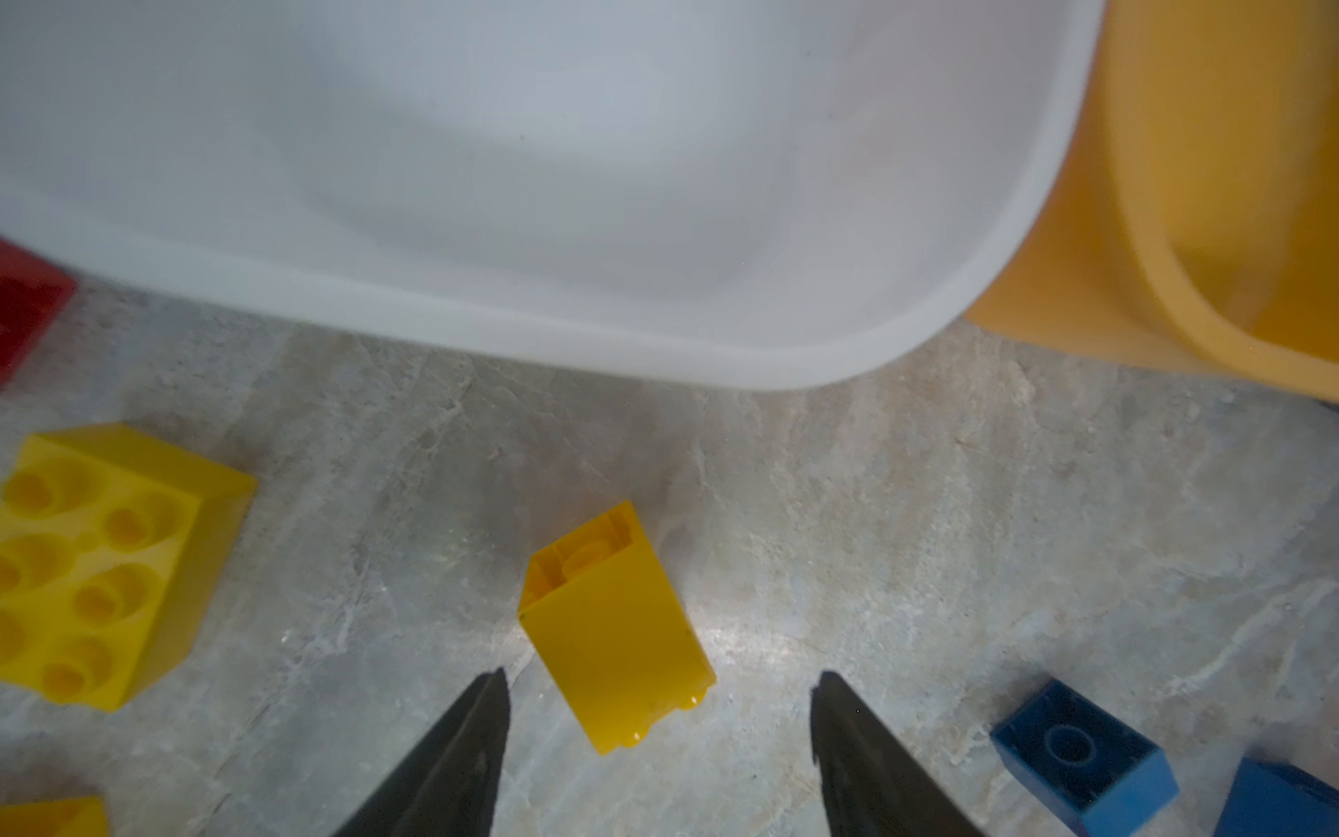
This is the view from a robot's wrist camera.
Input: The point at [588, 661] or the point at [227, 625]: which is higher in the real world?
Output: point at [588, 661]
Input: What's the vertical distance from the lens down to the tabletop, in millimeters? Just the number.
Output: 129
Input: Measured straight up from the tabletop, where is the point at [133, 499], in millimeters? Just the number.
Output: 20
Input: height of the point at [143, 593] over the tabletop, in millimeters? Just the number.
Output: 19
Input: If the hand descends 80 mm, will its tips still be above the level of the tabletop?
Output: Nope.
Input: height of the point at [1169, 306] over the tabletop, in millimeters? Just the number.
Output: 66
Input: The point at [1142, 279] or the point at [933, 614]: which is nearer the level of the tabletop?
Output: point at [933, 614]
